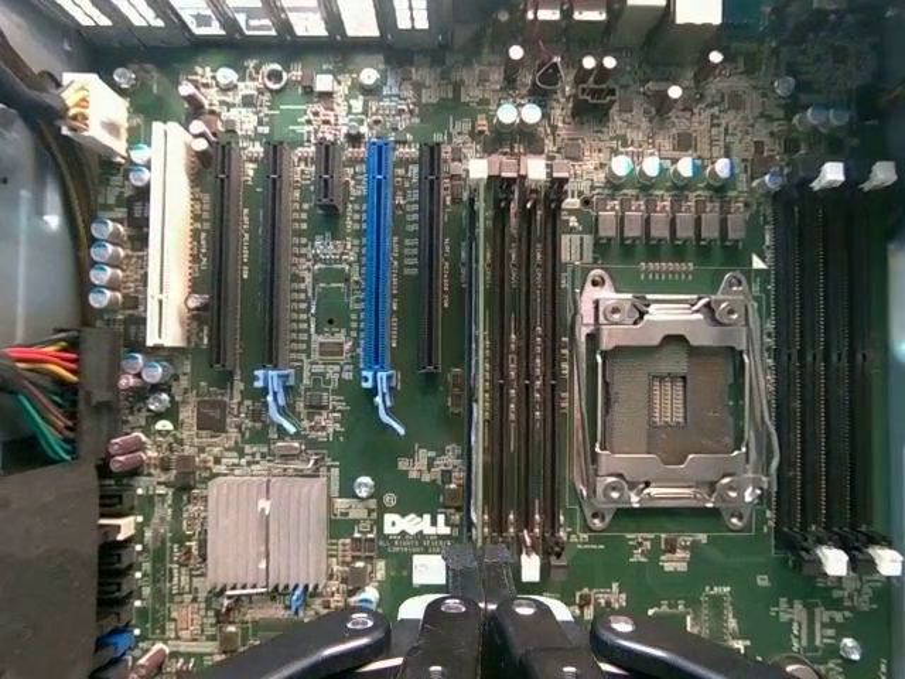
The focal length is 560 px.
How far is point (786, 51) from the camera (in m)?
0.23
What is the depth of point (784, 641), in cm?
22.2
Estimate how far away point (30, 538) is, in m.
0.17
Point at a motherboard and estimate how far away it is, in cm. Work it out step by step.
Location: (532, 289)
Edges: (125, 339), (884, 339)
Apparent size = 884 - 125 = 759 px
Actual size ≈ 30.6 cm
Depth = focal length · actual size / apparent size = 560 · 30.6 / 759 = 22.6 cm
